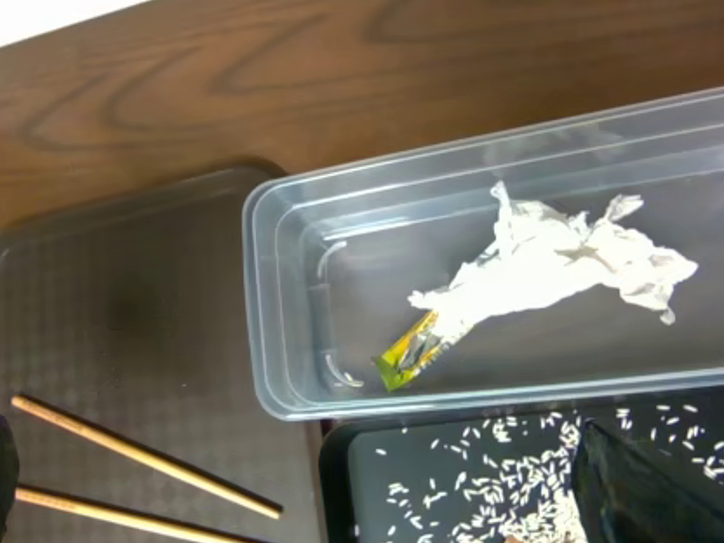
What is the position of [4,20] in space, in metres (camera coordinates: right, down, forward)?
(-0.334, -0.236, 0.482)

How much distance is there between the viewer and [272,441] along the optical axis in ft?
1.276

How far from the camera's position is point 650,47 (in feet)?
1.310

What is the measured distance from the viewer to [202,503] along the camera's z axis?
38.8 centimetres

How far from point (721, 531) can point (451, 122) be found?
365mm

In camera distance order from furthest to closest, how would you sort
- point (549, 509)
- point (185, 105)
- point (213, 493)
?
point (185, 105)
point (213, 493)
point (549, 509)

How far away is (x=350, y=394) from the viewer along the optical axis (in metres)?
0.379

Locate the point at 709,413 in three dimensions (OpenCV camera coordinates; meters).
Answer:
(0.194, 0.080, 0.347)

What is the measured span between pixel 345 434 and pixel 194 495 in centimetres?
12.0

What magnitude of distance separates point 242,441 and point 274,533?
6.3 centimetres

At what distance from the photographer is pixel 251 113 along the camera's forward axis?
1.457 ft

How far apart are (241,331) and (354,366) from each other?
89 millimetres

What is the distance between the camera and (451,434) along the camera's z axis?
0.370 meters

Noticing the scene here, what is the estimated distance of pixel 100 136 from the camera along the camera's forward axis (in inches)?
18.42

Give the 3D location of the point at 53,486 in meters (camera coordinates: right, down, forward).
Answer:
(-0.238, 0.167, 0.410)

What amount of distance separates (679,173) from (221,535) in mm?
378

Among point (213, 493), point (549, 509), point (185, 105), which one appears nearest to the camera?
point (549, 509)

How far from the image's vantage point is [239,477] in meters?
0.388

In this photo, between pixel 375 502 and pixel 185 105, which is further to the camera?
pixel 185 105

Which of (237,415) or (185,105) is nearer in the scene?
(237,415)

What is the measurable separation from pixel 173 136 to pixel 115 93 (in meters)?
0.079

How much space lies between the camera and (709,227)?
0.366 meters

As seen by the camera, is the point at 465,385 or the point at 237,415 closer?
the point at 465,385
